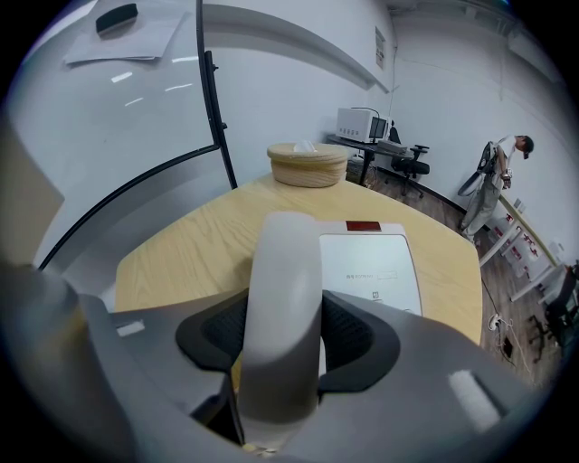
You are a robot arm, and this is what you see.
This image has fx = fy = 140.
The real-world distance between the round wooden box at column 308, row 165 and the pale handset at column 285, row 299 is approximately 293 mm.
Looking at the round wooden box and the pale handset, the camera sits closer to the pale handset.
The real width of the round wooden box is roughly 88 mm.
